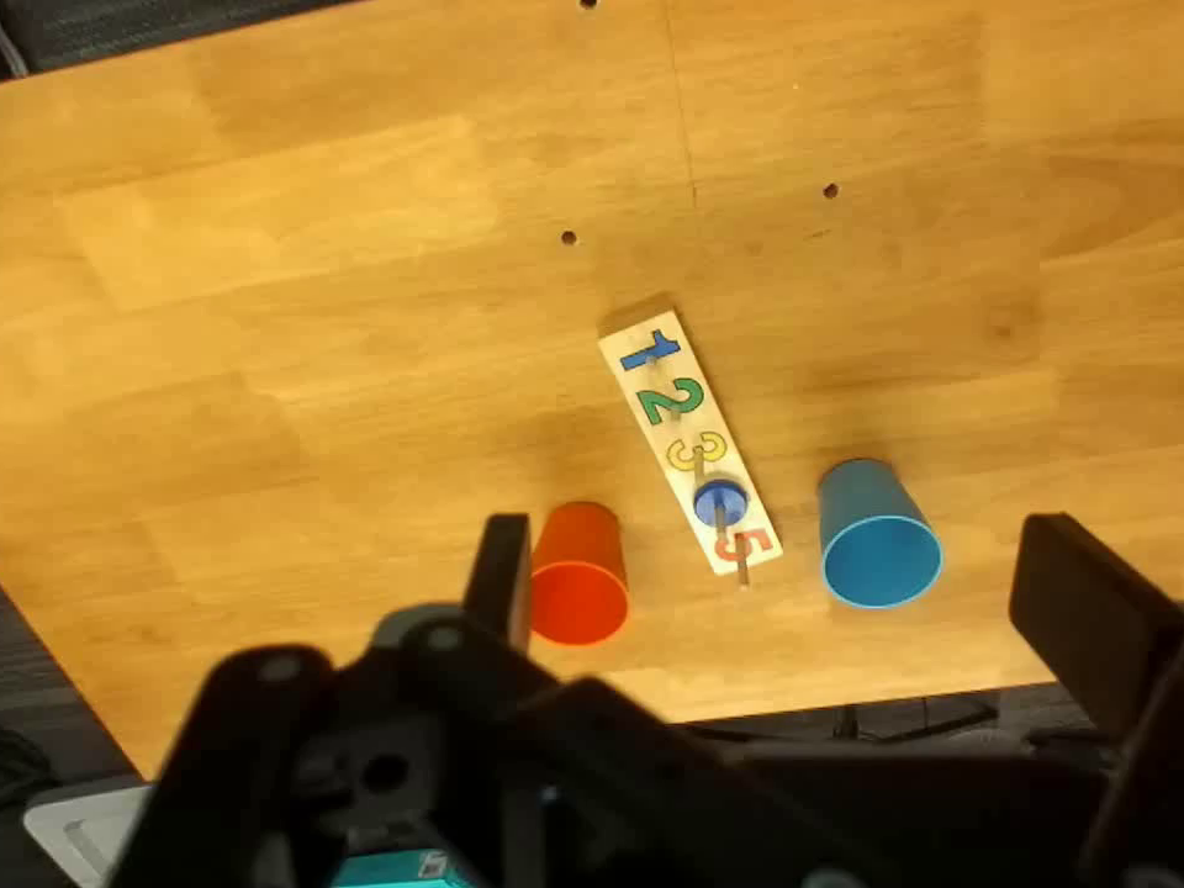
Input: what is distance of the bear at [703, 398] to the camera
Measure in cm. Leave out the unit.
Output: No bear in this image
